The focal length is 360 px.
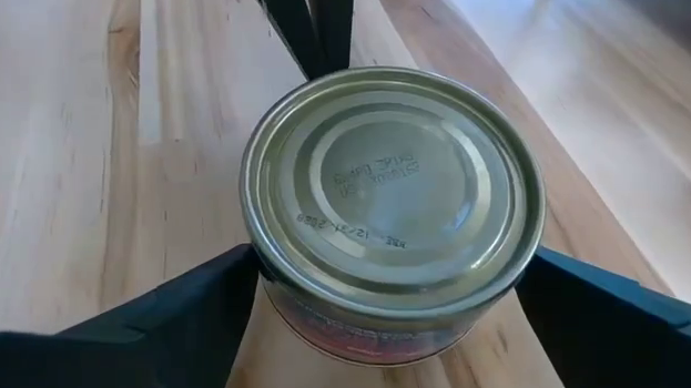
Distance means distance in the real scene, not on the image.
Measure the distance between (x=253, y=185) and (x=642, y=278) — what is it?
0.135 meters

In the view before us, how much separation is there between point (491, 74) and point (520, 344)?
0.422ft

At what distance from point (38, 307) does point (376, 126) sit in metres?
0.117

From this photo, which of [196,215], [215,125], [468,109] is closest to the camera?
[468,109]

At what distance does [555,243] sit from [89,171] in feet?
0.584

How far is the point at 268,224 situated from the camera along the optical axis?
0.273 feet

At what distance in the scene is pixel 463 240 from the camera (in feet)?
0.269

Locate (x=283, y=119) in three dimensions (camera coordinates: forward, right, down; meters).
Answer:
(0.096, -0.016, -0.020)

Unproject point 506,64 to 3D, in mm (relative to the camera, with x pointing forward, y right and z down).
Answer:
(184, 83, -67)

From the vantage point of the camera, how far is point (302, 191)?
0.088m

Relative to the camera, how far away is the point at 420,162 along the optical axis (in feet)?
0.301

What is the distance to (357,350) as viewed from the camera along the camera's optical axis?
0.309 feet

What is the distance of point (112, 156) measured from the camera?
0.474 ft

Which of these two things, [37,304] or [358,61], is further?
[358,61]

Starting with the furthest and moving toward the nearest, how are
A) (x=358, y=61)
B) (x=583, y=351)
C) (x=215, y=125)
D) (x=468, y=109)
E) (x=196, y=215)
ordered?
(x=358, y=61)
(x=215, y=125)
(x=196, y=215)
(x=468, y=109)
(x=583, y=351)

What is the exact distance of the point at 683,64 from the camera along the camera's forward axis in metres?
0.189

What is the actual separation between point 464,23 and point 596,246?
139mm

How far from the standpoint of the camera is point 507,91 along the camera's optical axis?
0.568ft

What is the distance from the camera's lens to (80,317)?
11.1 centimetres

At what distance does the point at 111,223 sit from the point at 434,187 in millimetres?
113

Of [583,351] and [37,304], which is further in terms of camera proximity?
[37,304]

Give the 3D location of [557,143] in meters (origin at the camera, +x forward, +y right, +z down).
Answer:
(0.156, 0.093, -0.022)

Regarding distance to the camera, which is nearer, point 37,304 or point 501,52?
point 37,304
